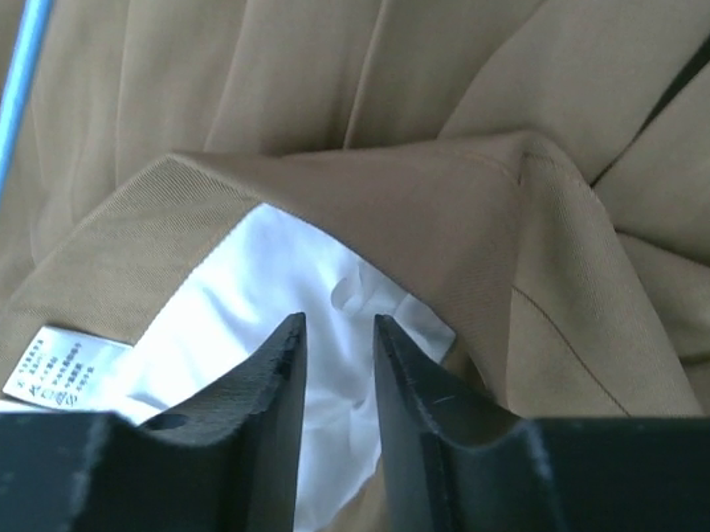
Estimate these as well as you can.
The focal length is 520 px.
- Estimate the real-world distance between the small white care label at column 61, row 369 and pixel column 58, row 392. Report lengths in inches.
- Around 0.4 inches
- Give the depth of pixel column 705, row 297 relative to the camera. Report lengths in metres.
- Around 0.135 metres
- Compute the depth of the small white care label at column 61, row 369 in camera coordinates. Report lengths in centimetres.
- Around 19.2 centimetres
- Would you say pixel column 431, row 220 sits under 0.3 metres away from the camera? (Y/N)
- Y
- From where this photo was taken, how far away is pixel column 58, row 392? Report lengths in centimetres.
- Around 19.3 centimetres
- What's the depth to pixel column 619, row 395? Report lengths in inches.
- Around 5.7 inches
